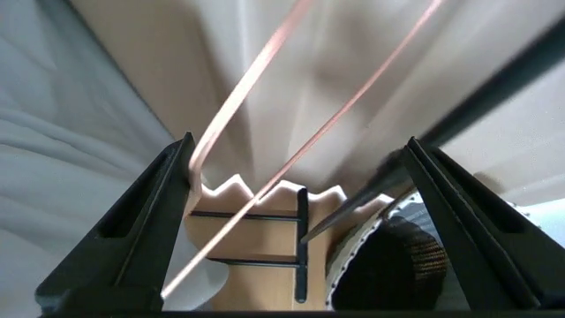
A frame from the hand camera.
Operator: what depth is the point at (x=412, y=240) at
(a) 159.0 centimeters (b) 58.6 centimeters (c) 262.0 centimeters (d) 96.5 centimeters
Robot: d
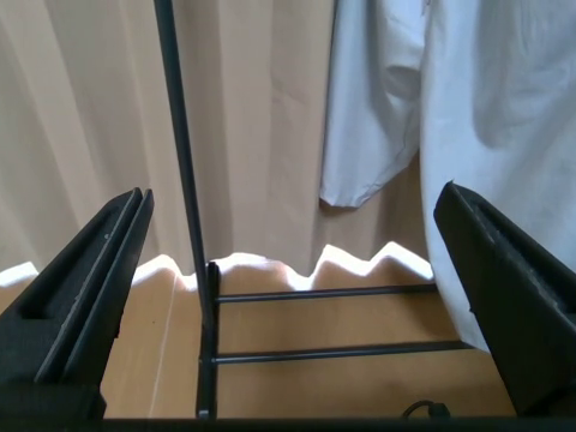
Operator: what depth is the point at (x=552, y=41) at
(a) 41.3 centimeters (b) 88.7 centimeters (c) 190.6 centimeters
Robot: a
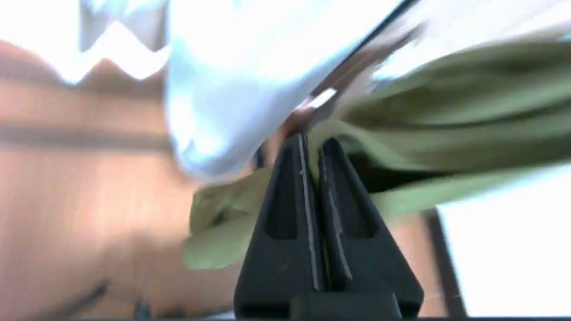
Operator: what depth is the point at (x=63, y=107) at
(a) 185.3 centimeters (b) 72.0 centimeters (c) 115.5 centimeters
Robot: b
